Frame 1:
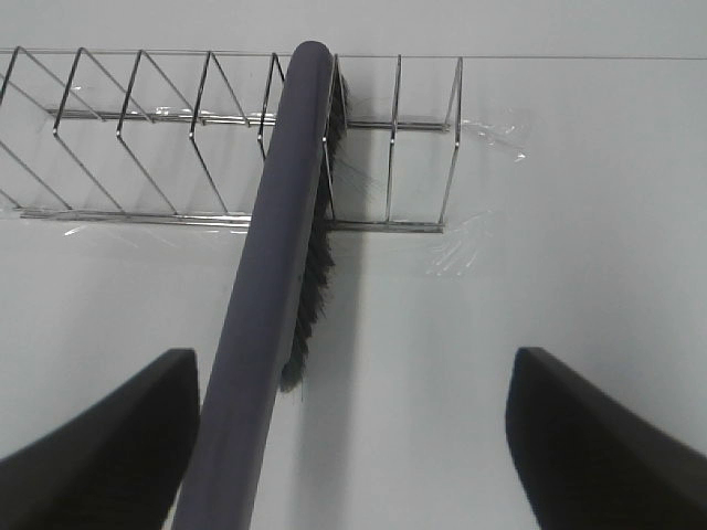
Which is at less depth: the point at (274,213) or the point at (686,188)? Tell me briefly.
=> The point at (274,213) is in front.
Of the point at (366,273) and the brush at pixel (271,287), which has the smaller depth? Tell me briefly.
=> The closer one is the brush at pixel (271,287).
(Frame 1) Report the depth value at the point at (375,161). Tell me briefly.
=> 0.405 m from the camera.
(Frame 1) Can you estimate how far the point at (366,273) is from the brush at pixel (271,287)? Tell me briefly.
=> approx 0.134 m
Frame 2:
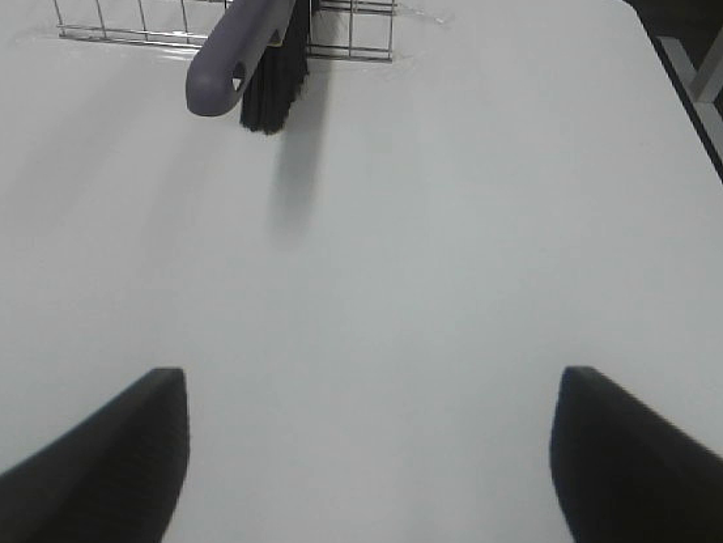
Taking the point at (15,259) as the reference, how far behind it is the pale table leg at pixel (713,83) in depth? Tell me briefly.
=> By about 1.258 m.
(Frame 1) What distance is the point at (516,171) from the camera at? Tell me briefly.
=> Estimated at 0.400 m.
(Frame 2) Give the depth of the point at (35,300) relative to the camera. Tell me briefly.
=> About 0.412 m.
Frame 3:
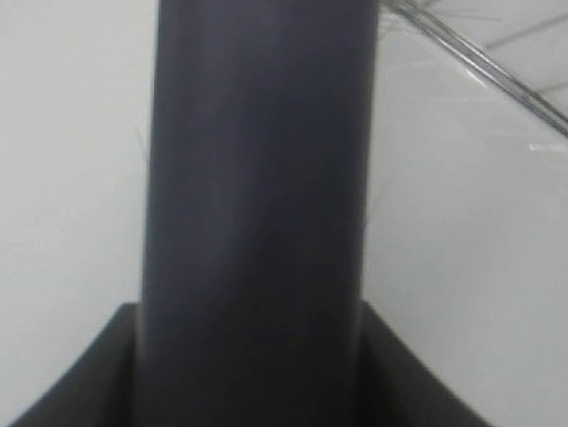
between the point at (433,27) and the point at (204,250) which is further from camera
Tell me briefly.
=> My answer is the point at (433,27).
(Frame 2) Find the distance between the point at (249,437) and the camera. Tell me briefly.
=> Roughly 0.365 m from the viewpoint.
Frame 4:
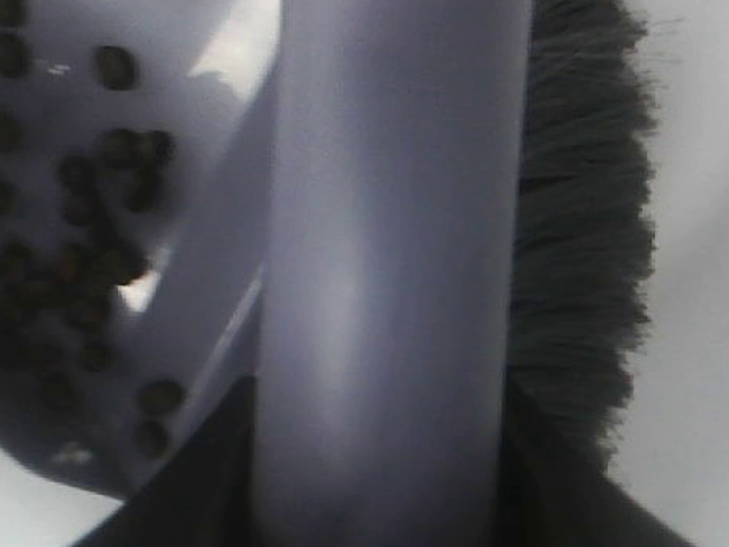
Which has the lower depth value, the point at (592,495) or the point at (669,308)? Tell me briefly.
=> The point at (592,495) is nearer the lens.
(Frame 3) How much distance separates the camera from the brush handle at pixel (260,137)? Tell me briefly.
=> Depth: 0.090 m.
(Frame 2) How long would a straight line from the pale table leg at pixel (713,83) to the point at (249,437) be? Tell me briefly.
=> Around 1.745 m, point to point.
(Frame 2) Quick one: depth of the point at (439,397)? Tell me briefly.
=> Looks like 0.387 m.
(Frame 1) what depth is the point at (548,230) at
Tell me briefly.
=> About 0.385 m.
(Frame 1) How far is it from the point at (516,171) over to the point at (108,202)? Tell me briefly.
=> 0.294 m or so.
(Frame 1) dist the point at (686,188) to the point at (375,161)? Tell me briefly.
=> Roughly 0.220 m.
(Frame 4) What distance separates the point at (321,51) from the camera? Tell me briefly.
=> I'd say 0.091 m.
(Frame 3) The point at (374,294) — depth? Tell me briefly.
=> That's 0.342 m.
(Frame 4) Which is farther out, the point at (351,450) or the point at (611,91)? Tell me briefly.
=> The point at (611,91), I'd say.
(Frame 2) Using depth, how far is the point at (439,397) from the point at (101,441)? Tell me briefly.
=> Roughly 0.313 m.
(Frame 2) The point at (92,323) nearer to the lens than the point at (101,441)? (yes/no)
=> no
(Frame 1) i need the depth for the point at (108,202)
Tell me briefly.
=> The depth is 0.400 m.
